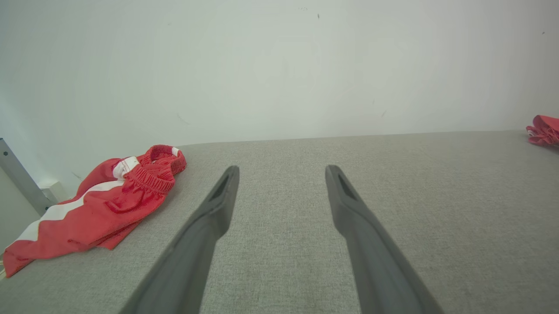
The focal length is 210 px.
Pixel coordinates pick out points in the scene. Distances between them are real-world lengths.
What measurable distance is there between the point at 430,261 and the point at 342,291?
91 millimetres

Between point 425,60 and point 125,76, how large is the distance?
31.51 inches

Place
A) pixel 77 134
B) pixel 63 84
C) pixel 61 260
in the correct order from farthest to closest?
pixel 77 134
pixel 63 84
pixel 61 260

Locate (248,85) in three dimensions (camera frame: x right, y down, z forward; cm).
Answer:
(-8.7, -22.1, 57.1)

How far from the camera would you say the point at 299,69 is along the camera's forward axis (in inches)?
21.58

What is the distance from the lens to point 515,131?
43.8cm

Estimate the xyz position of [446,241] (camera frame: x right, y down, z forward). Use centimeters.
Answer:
(16.8, 7.5, 21.0)

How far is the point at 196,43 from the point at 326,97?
36.4 cm

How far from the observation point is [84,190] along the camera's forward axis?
303 millimetres

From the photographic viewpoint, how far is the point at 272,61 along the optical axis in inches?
21.29

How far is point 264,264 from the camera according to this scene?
8.21 inches

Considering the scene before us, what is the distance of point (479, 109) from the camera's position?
0.57 m

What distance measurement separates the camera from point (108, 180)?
0.29 meters

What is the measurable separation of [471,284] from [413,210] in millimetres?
88

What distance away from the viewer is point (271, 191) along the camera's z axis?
0.30 meters

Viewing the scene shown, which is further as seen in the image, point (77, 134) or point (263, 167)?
point (77, 134)

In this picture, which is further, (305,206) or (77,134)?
(77,134)

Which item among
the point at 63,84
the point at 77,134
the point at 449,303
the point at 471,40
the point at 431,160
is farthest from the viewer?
the point at 77,134

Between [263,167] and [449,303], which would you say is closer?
[449,303]

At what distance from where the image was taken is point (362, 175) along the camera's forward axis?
1.018 ft

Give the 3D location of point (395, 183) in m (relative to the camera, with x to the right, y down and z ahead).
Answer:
(0.158, 0.022, 0.291)

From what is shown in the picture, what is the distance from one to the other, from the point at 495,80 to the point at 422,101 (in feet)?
0.64

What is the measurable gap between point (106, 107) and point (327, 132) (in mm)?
665
